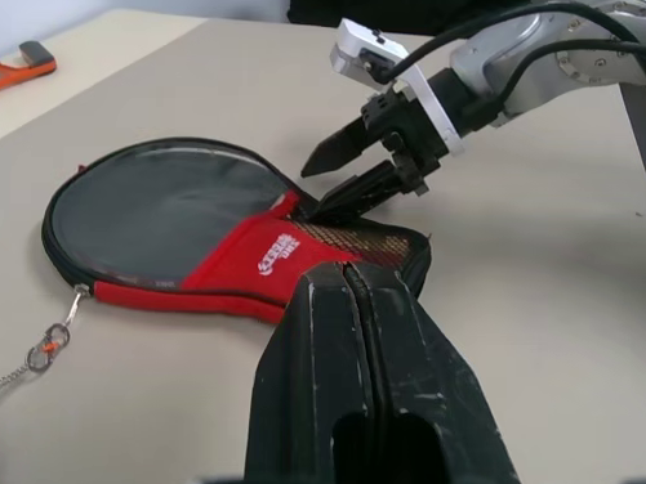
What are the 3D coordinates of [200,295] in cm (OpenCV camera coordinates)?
(-7.4, 3.2, 30.2)

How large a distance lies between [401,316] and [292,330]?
0.61 inches

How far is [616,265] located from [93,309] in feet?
1.124

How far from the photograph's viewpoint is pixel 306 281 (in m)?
0.082

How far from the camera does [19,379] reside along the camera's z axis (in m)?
0.270

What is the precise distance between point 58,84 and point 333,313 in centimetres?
65.6

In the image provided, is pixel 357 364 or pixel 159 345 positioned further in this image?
pixel 159 345

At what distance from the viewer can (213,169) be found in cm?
41.4

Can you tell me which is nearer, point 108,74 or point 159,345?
point 159,345

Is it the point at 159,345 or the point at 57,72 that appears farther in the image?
the point at 57,72

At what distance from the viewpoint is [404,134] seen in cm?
33.2

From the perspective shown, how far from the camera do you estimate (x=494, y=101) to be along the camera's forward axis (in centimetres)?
32.2

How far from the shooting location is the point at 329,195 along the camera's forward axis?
364mm

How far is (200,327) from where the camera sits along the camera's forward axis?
0.983ft

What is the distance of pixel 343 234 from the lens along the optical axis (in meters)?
0.352

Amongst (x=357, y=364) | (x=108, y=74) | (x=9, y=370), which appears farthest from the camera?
(x=108, y=74)

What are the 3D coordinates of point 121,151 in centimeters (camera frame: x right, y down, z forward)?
(-17.2, -7.7, 42.3)

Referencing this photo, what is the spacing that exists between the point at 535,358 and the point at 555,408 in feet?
0.101

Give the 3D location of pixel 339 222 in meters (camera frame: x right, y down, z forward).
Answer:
(0.011, -0.014, 0.365)

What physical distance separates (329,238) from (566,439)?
17.8 cm

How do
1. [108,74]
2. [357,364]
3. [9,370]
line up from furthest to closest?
[108,74]
[9,370]
[357,364]

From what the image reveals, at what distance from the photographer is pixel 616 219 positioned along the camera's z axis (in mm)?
384

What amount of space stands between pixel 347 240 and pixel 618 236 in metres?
0.196
